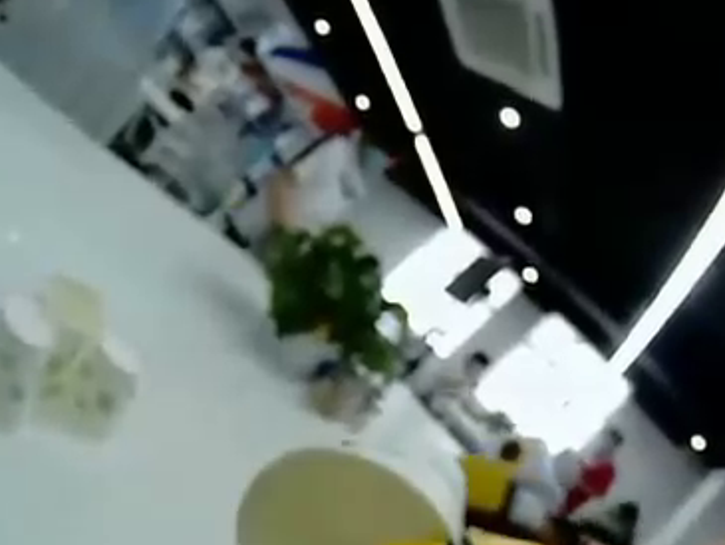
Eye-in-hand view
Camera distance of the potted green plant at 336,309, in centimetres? 82.2 cm
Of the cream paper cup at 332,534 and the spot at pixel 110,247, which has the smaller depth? the cream paper cup at 332,534
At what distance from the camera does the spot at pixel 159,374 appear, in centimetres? 48.4 cm
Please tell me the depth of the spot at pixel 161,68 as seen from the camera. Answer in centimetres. 390.2 cm
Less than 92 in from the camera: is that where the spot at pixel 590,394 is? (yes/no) no
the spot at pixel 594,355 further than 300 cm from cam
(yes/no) yes
